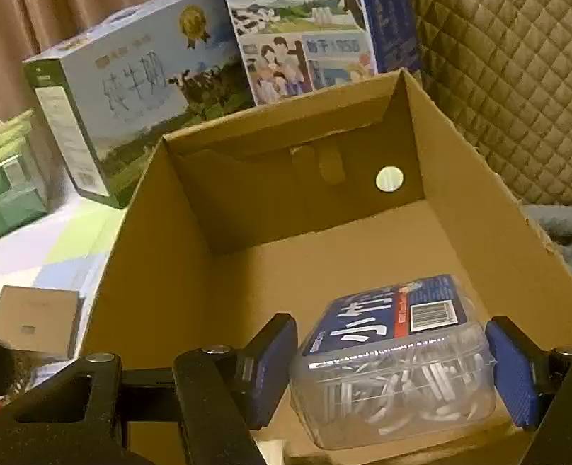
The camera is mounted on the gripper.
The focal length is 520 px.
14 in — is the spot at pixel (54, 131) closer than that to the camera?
No
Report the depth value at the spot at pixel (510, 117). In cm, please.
68.9 cm
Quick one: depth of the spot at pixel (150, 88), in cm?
63.4 cm
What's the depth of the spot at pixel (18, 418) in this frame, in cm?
7.3 cm
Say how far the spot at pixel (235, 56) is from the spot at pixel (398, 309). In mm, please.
655 mm
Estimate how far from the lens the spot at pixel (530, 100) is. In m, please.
0.675 m
